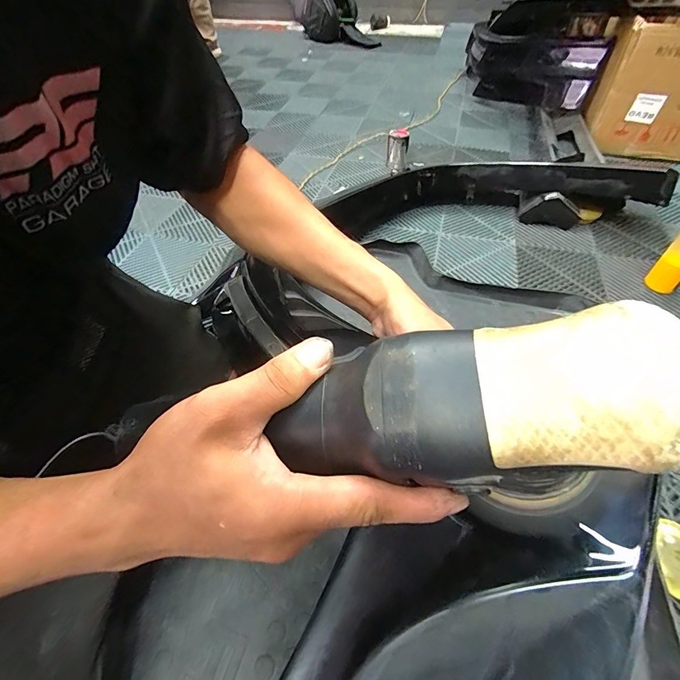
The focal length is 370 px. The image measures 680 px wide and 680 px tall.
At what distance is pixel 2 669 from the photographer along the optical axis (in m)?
0.33

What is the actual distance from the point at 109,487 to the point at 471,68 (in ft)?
6.88

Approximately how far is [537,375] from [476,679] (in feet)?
0.55

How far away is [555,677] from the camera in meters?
0.19

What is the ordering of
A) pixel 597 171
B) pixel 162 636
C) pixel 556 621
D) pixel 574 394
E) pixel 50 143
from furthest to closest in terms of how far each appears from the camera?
1. pixel 597 171
2. pixel 162 636
3. pixel 50 143
4. pixel 556 621
5. pixel 574 394

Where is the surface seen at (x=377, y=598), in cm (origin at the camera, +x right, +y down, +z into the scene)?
(2.3, 15.9, 22.8)

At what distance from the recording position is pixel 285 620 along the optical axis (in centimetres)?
46.2

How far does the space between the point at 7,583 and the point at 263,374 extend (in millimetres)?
157

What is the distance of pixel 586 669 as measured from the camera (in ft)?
0.62

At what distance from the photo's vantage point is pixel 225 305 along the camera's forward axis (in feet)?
2.02

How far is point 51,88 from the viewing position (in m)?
0.21

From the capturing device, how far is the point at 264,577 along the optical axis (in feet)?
1.62

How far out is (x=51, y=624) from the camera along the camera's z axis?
35.2 centimetres

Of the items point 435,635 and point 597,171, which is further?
point 597,171

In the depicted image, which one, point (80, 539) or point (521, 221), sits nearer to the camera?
point (80, 539)

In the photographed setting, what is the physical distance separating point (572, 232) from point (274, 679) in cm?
113.3

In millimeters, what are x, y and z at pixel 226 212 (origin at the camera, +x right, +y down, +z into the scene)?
(-112, -126, 365)

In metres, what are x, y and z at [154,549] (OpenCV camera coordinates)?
(-0.085, 0.096, 0.170)

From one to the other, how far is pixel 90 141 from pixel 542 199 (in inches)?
41.75

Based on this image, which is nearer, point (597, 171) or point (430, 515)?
point (430, 515)

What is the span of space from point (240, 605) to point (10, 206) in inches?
19.72

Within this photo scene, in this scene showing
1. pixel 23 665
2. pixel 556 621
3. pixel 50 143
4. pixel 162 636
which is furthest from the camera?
pixel 162 636

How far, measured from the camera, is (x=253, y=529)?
0.16 meters
